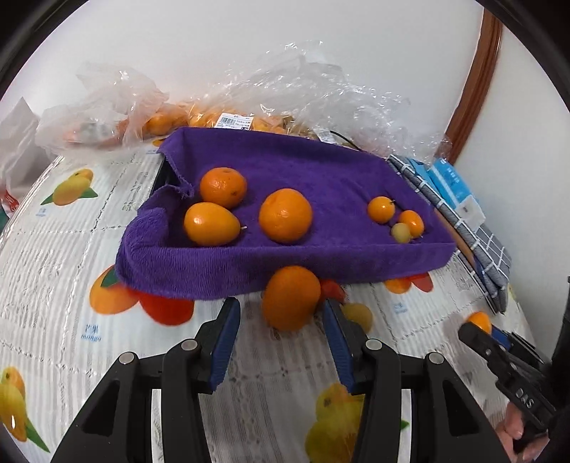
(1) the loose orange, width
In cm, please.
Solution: 3.1 cm
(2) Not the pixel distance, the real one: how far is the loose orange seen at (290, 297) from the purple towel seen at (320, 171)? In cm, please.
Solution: 23.0 cm
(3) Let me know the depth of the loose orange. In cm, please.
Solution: 11.8 cm
